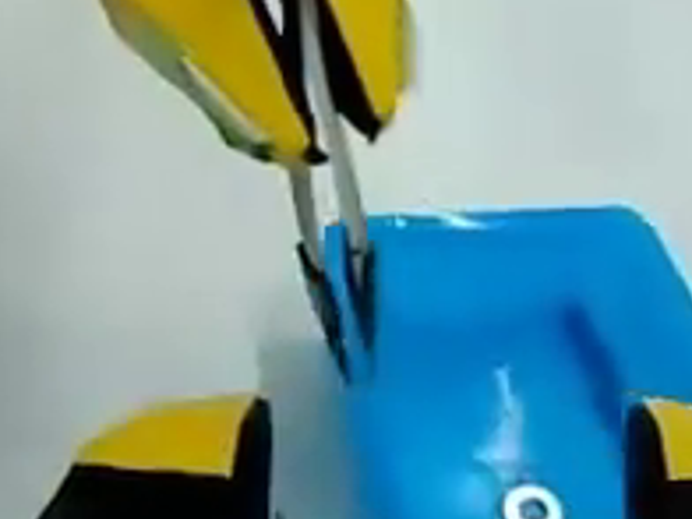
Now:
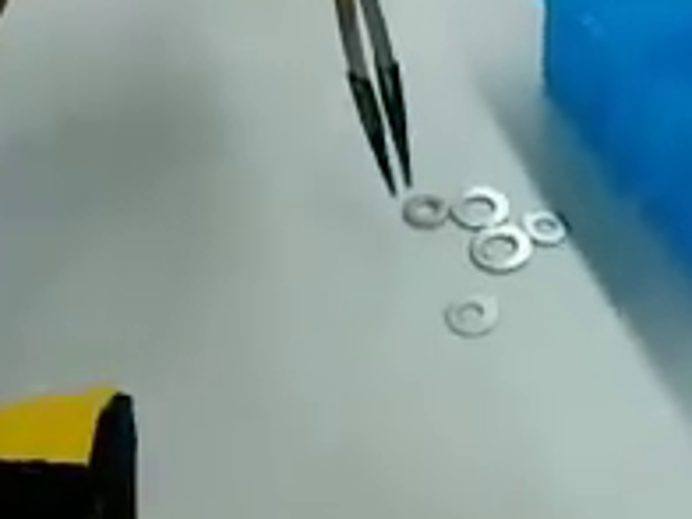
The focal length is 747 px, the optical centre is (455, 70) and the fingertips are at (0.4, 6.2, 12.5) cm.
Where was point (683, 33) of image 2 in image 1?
[514, 313]
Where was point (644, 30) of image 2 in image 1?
[465, 306]
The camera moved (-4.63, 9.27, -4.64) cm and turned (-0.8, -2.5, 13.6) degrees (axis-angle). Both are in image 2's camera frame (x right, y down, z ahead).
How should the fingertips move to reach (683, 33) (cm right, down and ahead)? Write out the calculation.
Same point in image 1: (514, 313)
Lens distortion: small
Without the rotation = (514, 313) rotated by (0.8, 2.5, -13.6) degrees = (601, 279)
Shift in y = 279 - 33 = 246 px
Pixels from centre = 279 - 70 = 209 px
Depth = (focal length * move down - pixels from centre * move ahead) / shift = (747 * 9.27 - 209 * (-4.64)) / 246 = (6924.69 - (-969.76)) / 246 = 7894.45 / 246 = 32.1 cm
Right of the camera ≈ 10.1 cm
Down from the camera ≈ -1.7 cm
From the fingertips = (right, down, depth) - fingertips = (10.1, -1.7, 32.1) - (0.4, 6.2, 12.5) = (9.7, -7.9, 19.6) cm
Would closing now pinch that exact spot? no
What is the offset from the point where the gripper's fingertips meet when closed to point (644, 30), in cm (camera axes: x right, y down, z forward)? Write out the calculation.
Same point in image 1: (465, 306)
Lens distortion: small
Without the rotation = (465, 306) rotated by (0.8, 2.5, -13.6) degrees = (551, 283)
Shift in y = 283 - 30 = 253 px
Pixels from centre = 283 - 70 = 213 px
Depth = (focal length * move down - pixels from centre * move ahead) / shift = (747 * 9.27 - 213 * (-4.64)) / 253 = (6924.69 - (-988.32)) / 253 = 7913.01 / 253 = 31.3 cm
Right of the camera ≈ 8.1 cm
Down from the camera ≈ -1.8 cm
From the fingertips = (right, down, depth) - fingertips = (8.1, -1.8, 31.3) - (0.4, 6.2, 12.5) = (7.7, -8.0, 18.8) cm
Would closing now pinch that exact spot? no
